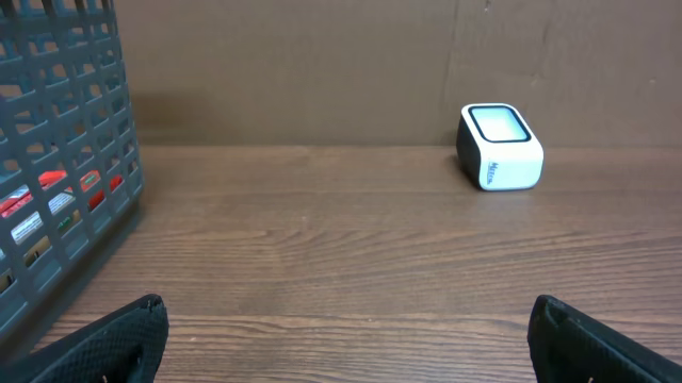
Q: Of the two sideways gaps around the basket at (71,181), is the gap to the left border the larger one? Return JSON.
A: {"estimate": "no"}
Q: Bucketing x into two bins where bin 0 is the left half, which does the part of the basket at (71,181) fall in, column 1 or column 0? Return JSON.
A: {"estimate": "column 0"}
